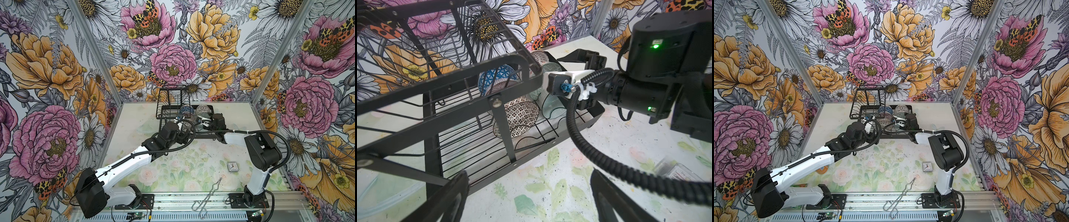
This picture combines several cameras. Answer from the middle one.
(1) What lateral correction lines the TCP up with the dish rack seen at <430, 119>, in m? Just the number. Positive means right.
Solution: -0.073
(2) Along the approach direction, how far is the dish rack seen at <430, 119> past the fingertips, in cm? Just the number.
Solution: 1.9
